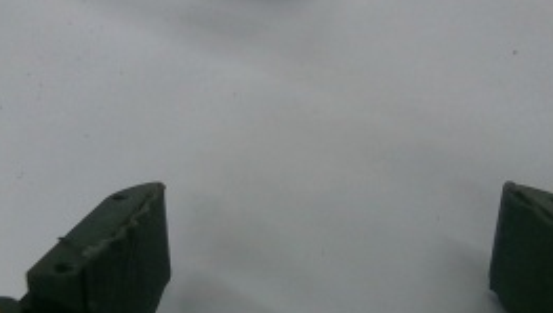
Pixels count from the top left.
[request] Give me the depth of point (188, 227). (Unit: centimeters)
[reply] 12 cm
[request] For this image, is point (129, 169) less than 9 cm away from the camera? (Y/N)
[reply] N
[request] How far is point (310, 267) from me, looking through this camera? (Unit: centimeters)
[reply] 11 cm
